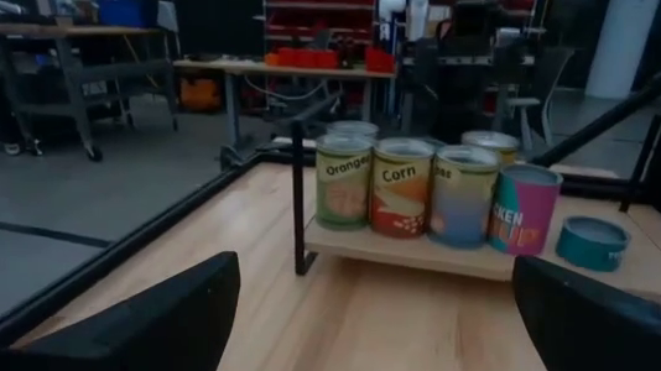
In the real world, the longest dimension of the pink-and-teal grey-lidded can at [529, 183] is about 101 mm.
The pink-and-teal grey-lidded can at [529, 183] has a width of 60 mm.
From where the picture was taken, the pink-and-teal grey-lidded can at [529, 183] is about 401 mm away.
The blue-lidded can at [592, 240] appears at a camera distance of 402 mm.
